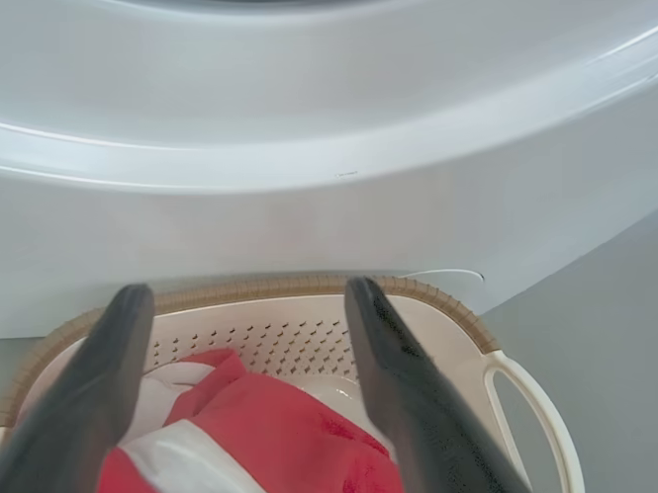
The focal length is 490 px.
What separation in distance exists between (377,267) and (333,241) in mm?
54

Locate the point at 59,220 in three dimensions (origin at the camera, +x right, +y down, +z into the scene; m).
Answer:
(-0.118, -0.011, 0.199)

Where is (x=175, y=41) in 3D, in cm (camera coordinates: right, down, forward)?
(-5.0, -6.8, 15.0)

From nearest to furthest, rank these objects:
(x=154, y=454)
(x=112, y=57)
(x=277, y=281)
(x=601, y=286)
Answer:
1. (x=112, y=57)
2. (x=154, y=454)
3. (x=277, y=281)
4. (x=601, y=286)

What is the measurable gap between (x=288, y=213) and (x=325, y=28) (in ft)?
0.309

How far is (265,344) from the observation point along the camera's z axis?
328 mm

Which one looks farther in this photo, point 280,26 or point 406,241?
point 406,241

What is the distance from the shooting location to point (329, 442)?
0.250m

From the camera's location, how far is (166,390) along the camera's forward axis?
24.3cm

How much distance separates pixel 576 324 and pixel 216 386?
0.386 m

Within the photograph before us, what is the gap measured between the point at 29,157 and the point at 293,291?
167mm

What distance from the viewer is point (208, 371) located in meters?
0.269

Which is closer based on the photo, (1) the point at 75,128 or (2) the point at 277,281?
(1) the point at 75,128

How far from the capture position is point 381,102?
0.653 ft

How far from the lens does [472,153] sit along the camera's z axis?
0.215 metres

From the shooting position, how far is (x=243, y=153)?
0.654 feet

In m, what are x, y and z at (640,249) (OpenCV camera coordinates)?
(0.346, 0.002, 0.584)

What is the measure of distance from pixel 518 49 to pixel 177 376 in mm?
226

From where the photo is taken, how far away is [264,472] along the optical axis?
215 mm

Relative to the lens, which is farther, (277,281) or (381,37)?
(277,281)

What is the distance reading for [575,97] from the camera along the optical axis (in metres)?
0.196

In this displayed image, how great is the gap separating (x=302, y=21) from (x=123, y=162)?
8.9 cm

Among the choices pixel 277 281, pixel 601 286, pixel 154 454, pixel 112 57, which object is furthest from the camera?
pixel 601 286
